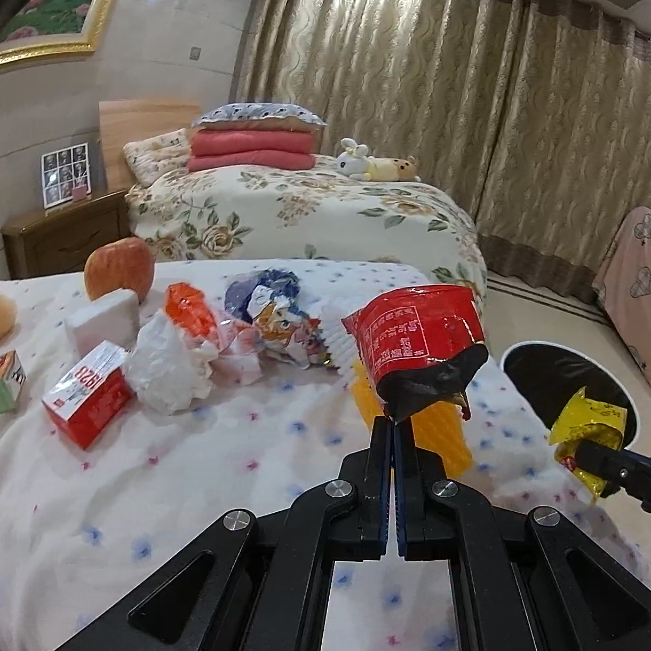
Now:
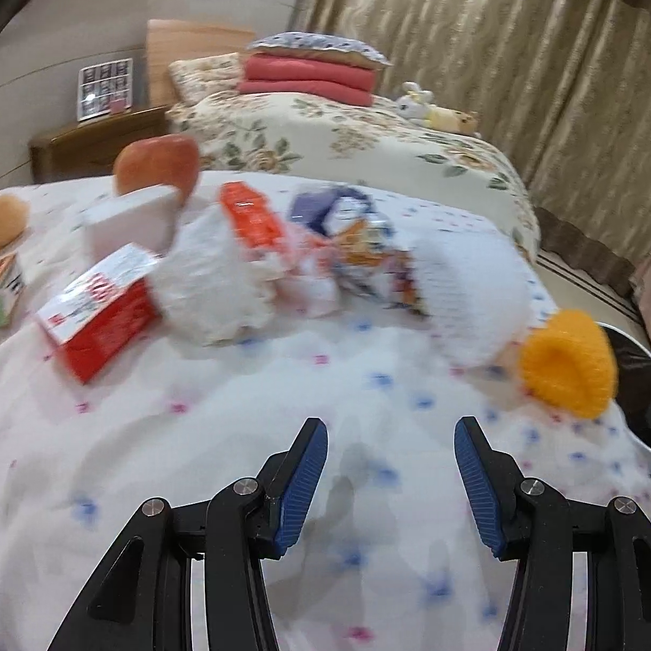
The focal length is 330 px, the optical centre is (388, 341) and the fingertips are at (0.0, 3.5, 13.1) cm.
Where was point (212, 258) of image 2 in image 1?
[163, 351]
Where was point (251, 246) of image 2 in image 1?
[193, 336]
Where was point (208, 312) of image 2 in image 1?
[167, 390]
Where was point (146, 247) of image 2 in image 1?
[117, 343]
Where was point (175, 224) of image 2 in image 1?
[138, 320]
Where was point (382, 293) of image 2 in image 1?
[297, 358]
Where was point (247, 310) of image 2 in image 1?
[194, 386]
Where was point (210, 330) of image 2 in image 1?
[170, 403]
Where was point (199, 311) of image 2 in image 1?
[161, 390]
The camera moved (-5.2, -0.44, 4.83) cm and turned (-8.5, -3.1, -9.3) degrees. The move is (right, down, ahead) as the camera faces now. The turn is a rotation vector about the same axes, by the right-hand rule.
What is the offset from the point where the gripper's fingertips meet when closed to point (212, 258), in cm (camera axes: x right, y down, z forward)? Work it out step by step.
In image 1: (163, 351)
Lens distortion: too large to triangulate
Estimated depth ≈ 13.9 cm
Right of the camera ≈ -8.4 cm
Down from the camera ≈ -4.0 cm
From the fingertips = (right, down, depth) − fingertips = (-8.4, -4.0, 13.9) − (0.0, 3.5, 13.1) = (-8.4, -7.5, 0.8) cm
Would the fingertips close on that exact spot? no
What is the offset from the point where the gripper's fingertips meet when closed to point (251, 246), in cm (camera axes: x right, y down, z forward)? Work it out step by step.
In image 1: (193, 336)
Lens distortion: too large to triangulate
Estimated depth ≈ 17.0 cm
Right of the camera ≈ -7.7 cm
Down from the camera ≈ -5.4 cm
From the fingertips = (right, down, depth) − fingertips = (-7.7, -5.4, 17.0) − (0.0, 3.5, 13.1) = (-7.7, -8.9, 3.9) cm
Would the fingertips close on that exact spot? no
